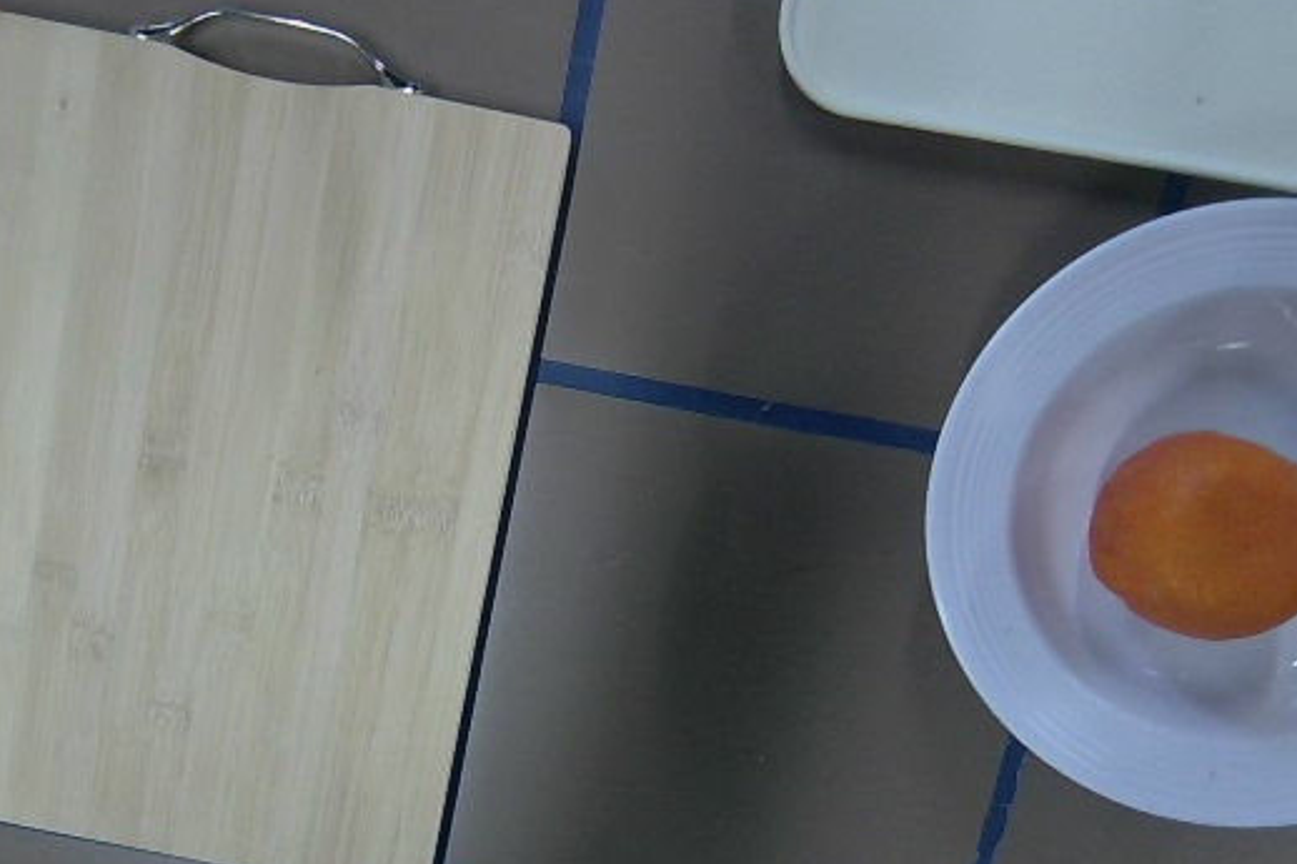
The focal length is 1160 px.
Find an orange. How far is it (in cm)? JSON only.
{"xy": [1213, 539], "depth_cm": 43.0}
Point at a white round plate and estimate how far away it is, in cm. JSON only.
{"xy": [1195, 321], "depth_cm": 44.3}
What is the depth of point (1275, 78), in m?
0.455
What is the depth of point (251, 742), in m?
0.507
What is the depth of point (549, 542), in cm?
49.5
